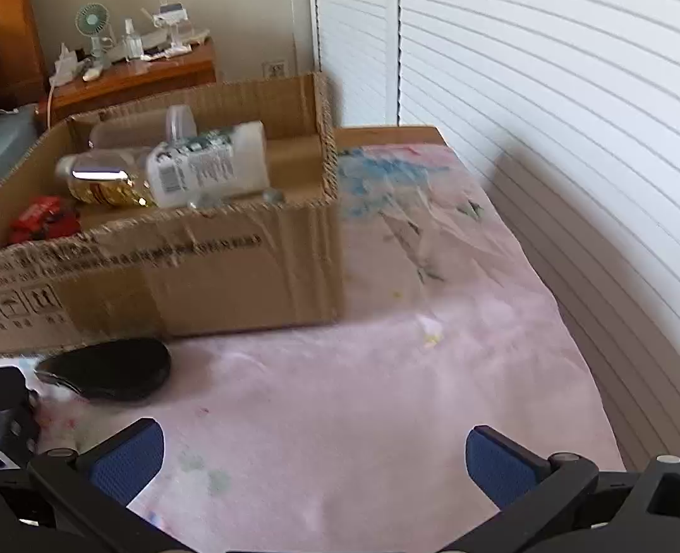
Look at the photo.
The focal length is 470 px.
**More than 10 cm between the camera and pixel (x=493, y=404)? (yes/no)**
Yes.

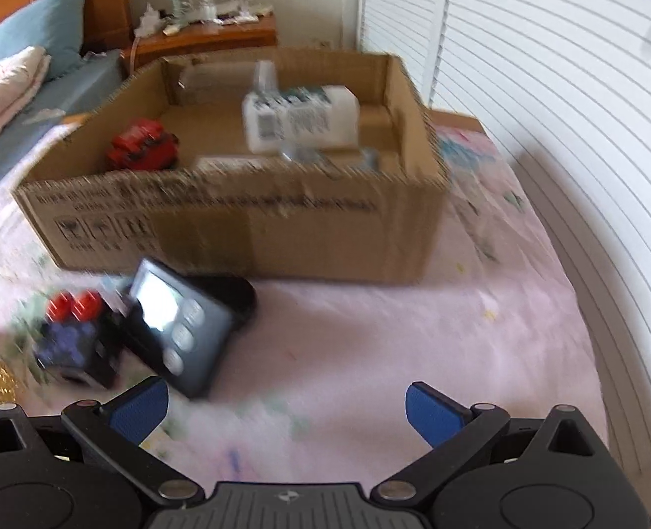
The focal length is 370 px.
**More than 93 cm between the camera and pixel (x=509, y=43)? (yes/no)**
No.

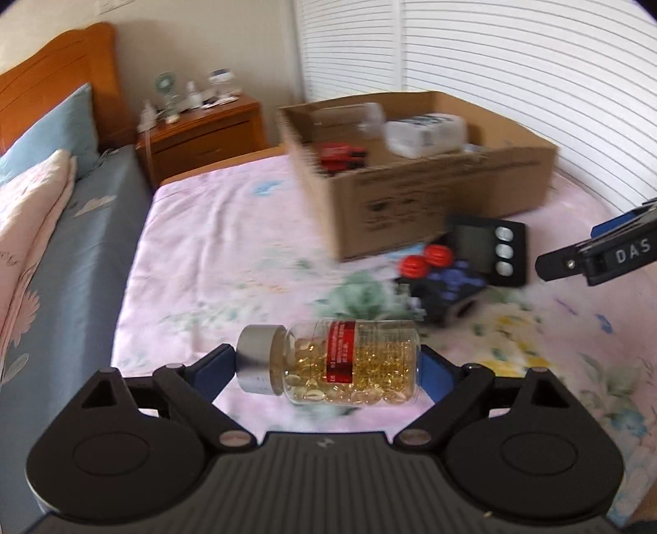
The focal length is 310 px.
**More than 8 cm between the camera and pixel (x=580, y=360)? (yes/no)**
Yes.

